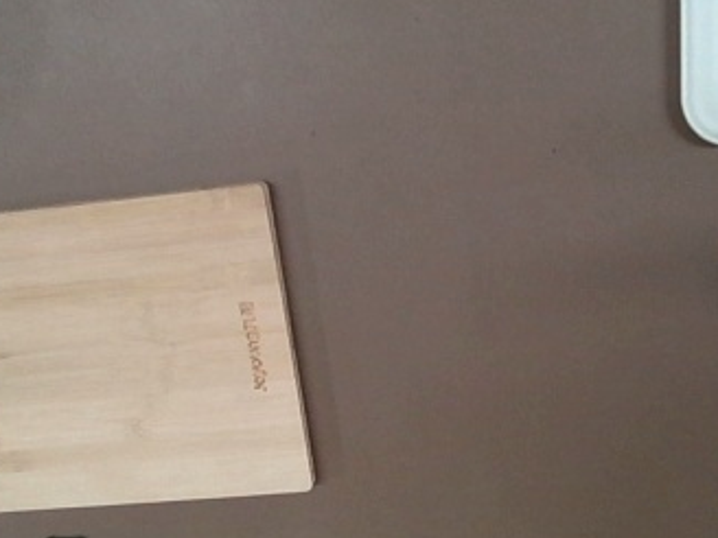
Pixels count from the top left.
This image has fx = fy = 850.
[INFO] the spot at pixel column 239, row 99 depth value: 59.5 cm
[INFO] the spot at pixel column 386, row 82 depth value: 58.1 cm
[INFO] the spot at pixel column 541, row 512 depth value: 64.9 cm
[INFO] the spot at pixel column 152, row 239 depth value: 61.5 cm
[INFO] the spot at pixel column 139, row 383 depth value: 64.5 cm
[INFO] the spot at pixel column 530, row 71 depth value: 56.9 cm
